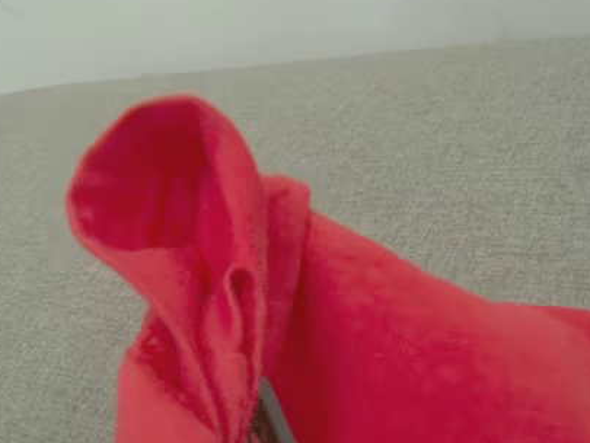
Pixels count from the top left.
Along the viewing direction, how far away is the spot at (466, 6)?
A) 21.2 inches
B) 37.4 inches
A
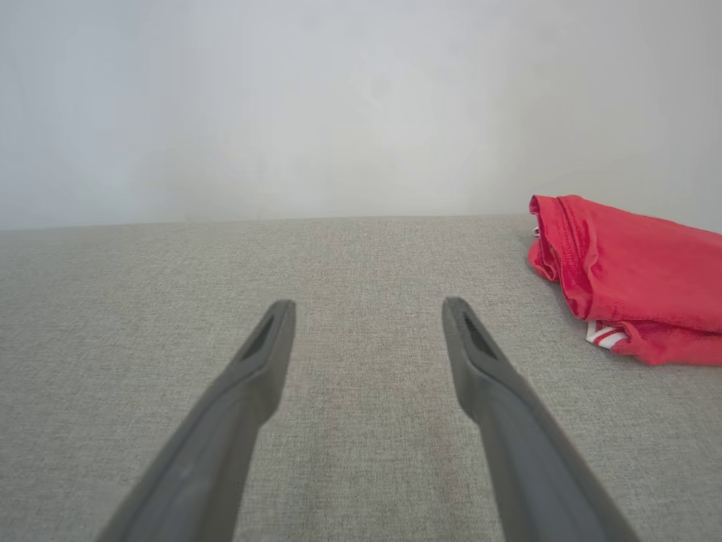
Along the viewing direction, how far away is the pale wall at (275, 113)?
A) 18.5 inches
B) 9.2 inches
A
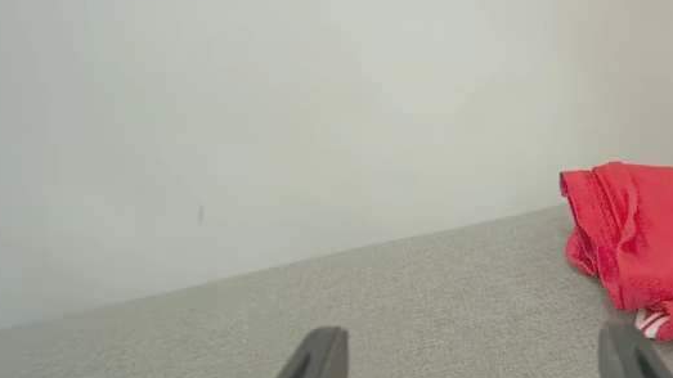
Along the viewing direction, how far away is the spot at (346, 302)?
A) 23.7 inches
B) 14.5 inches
B
